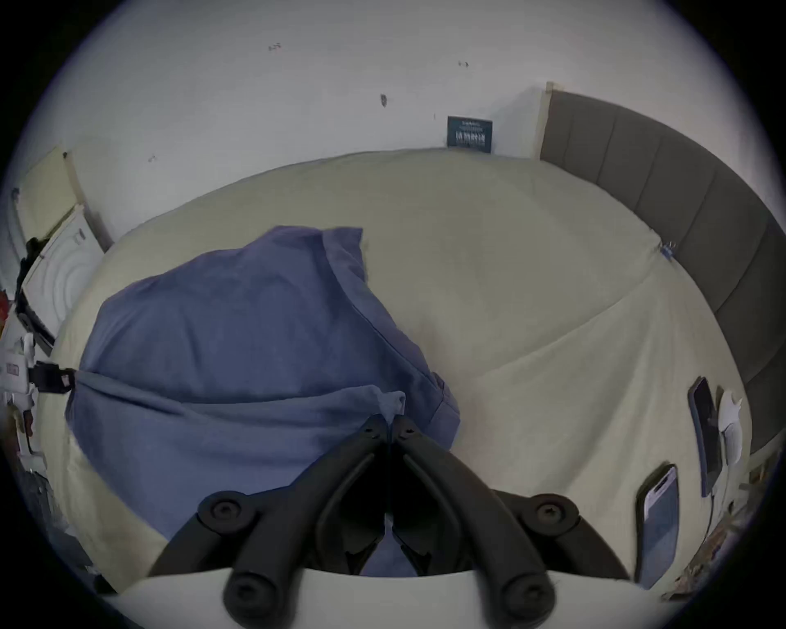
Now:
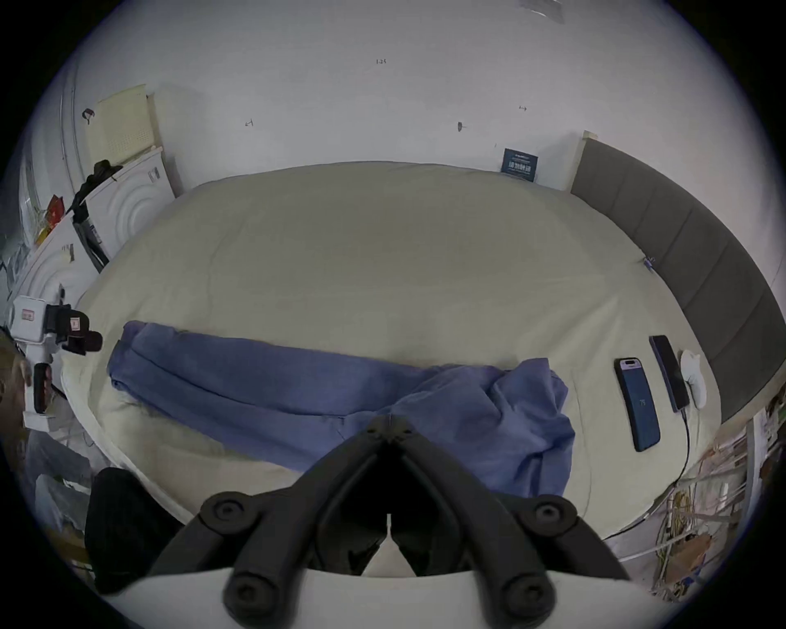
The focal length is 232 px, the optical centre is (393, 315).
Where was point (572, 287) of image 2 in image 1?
[578, 359]
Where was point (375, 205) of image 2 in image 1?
[235, 247]
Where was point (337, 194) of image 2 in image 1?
[206, 236]
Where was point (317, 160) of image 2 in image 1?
[225, 182]
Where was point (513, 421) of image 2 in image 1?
out of view
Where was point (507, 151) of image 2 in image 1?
[451, 120]
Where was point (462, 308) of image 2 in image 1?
hidden
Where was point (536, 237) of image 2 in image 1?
[500, 246]
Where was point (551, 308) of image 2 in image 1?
[529, 449]
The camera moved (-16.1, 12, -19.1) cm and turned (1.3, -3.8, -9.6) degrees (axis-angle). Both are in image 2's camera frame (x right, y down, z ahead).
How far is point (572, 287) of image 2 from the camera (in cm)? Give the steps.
In image 1: (578, 359)
Lens distortion: too large to triangulate
Depth ≈ 33.7 cm
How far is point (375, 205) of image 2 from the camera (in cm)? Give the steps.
In image 1: (235, 247)
Lens distortion: too large to triangulate
Depth ≈ 50.3 cm
